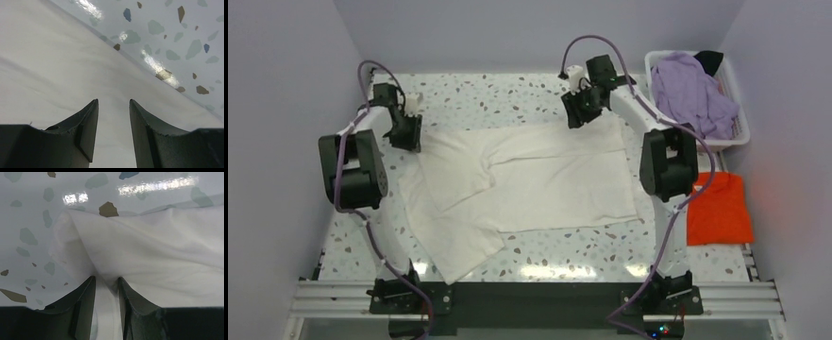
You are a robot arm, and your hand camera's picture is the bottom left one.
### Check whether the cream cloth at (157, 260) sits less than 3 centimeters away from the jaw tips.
no

